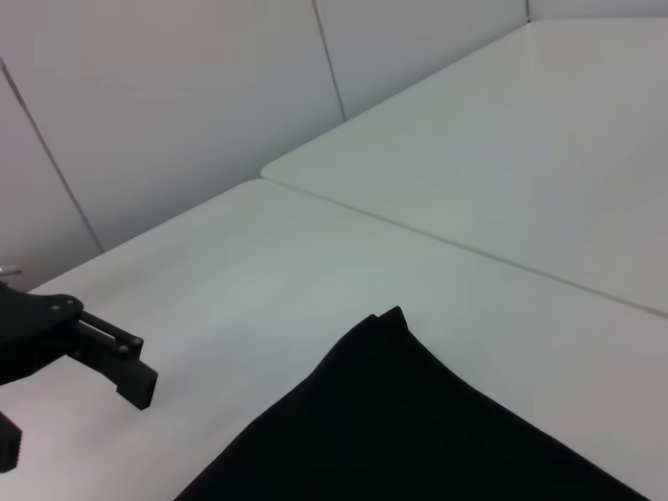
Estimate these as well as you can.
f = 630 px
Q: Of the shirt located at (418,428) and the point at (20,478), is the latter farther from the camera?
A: Yes.
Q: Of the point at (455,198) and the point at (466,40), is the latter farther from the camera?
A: Yes.
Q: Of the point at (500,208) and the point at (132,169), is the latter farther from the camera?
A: Yes.
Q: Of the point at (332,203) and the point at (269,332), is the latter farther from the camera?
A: No.
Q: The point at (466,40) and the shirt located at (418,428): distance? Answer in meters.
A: 0.796 meters.
